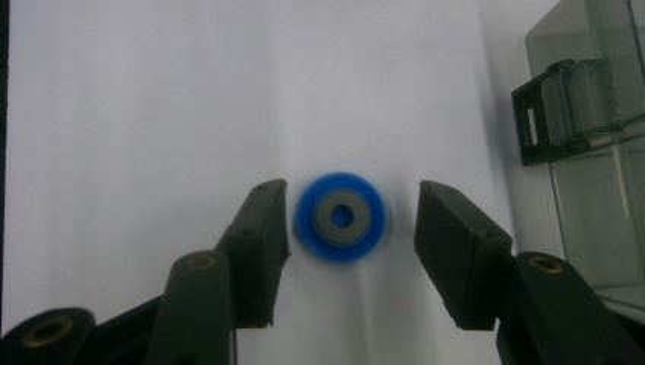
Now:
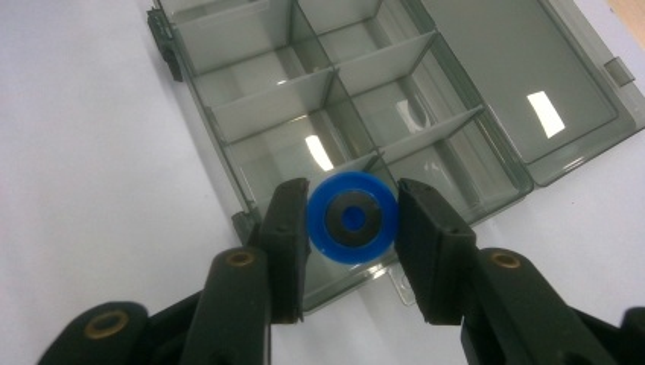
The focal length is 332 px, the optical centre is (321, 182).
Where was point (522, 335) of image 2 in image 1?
on the gripper
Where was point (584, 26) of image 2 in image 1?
out of view
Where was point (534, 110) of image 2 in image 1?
out of view
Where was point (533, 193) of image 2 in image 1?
out of view
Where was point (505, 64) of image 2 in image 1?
out of view
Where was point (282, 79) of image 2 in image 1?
out of view
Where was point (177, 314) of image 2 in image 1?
on the gripper
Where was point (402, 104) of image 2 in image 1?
out of view
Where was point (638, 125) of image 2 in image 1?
out of view
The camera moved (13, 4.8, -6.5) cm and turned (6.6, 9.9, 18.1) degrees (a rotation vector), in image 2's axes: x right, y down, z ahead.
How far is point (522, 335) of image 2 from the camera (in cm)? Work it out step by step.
In image 1: it moves with the camera, so can't triangulate
Estimated depth ≈ 4.8 cm
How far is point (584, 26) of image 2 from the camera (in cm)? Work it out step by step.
In image 1: out of view, so can't triangulate
Estimated depth ≈ 23.8 cm
